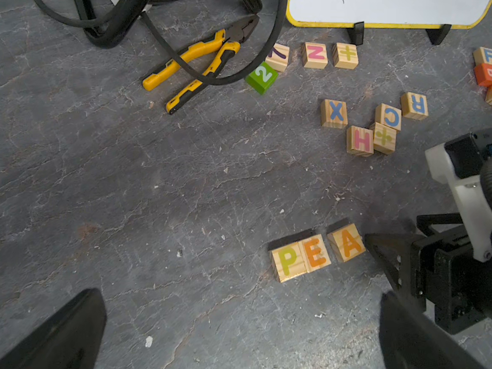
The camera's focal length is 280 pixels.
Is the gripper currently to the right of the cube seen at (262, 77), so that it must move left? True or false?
false
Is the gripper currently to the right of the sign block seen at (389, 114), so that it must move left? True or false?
false
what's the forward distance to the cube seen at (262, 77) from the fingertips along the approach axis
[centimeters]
about 28.6 cm
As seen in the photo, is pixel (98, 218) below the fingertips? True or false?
false
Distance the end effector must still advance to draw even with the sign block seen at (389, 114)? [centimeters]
about 28.7 cm
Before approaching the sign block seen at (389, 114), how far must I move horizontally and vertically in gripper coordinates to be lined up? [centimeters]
19.6 cm to the right, 4.4 cm down
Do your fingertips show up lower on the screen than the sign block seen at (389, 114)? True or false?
true
